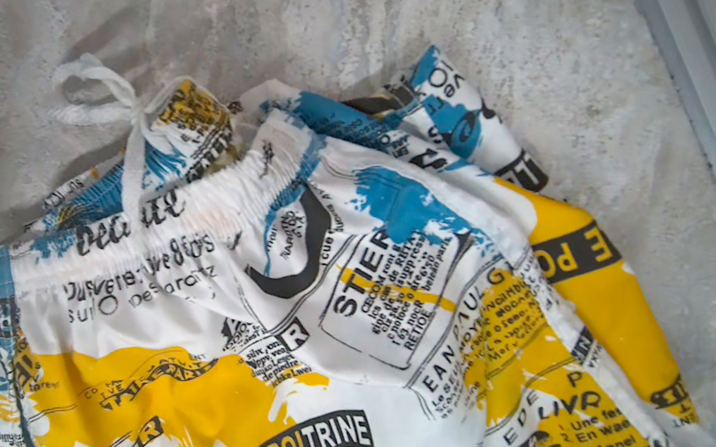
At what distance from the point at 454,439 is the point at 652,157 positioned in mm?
156

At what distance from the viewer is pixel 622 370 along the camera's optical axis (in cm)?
22.9

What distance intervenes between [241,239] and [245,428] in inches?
4.07

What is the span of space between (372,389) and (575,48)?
179mm

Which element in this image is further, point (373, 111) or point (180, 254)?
point (373, 111)

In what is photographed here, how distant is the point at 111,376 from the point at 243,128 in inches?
5.22

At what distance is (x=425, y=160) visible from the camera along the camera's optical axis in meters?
0.226

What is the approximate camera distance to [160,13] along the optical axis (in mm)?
222

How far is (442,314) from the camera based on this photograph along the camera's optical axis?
22.0 cm

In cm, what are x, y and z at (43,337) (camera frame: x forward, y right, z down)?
(19.6, -15.2, 5.2)

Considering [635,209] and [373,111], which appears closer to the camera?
[373,111]

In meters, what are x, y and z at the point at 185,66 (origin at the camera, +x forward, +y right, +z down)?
(0.225, -0.089, -0.075)

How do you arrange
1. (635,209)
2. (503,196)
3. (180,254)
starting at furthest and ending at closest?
(635,209) > (503,196) > (180,254)

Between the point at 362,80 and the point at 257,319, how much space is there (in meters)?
0.121

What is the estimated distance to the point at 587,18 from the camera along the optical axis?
0.249 m

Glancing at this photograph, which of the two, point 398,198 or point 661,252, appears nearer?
point 398,198

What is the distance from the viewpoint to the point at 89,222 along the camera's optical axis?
7.86 inches

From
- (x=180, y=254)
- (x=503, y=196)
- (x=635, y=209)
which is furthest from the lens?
(x=635, y=209)

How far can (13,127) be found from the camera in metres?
0.215

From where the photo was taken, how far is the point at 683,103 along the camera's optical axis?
260mm

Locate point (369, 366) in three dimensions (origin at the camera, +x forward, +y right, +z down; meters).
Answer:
(0.210, 0.003, 0.060)

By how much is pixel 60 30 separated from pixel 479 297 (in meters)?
0.242

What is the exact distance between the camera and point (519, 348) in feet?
0.725
